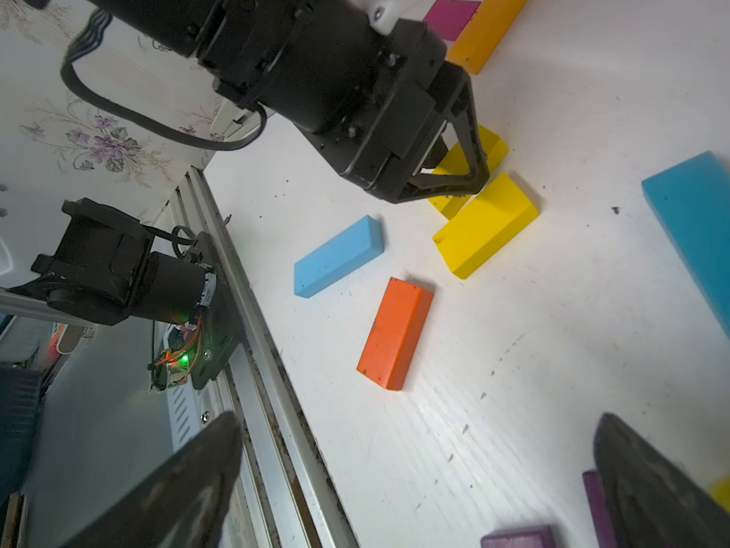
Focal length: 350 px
how far ahead of the gripper tips is the amber block near (497,16) along its axis
Report lengths in m.
Around 0.253 meters.

To aim at the amber block near (497,16), where should the TCP go, across and up or down, in m?
0.066 meters to the right and 0.105 meters up.

